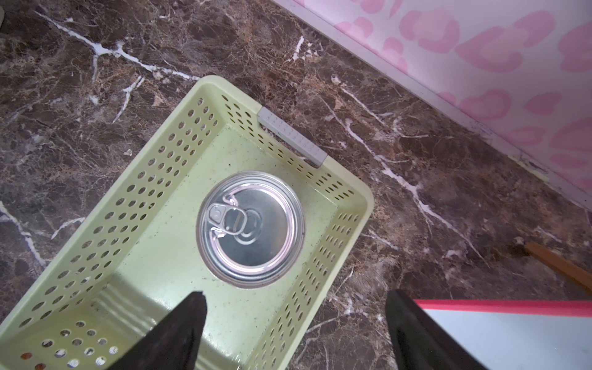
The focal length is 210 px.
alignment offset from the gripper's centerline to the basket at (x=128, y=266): 21 cm to the left and 11 cm down
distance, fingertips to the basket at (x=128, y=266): 26 cm
